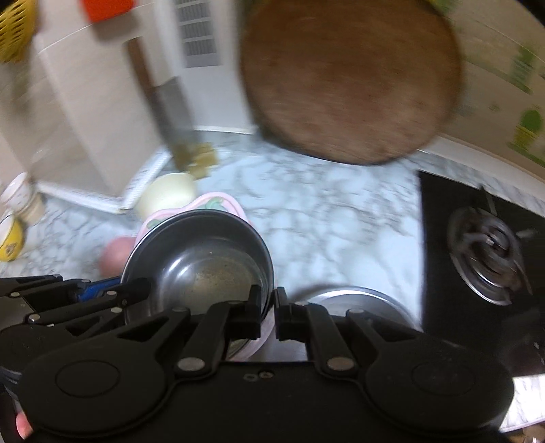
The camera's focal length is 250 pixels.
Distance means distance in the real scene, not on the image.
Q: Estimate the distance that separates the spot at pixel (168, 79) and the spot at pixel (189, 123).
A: around 10.7 centimeters
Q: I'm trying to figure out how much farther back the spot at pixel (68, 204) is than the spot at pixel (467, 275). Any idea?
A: around 18.6 centimeters
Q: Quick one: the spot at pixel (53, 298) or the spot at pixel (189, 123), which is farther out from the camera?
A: the spot at pixel (189, 123)
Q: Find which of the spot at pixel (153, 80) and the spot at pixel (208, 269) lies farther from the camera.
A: the spot at pixel (153, 80)
